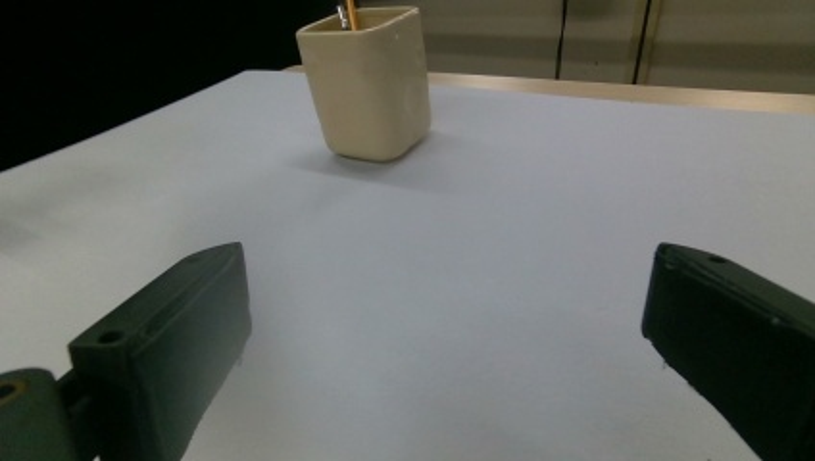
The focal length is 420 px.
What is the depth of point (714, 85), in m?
1.226
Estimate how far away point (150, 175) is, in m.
0.419
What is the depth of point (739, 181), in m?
0.274
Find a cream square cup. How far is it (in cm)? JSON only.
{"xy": [366, 66], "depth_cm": 30.7}
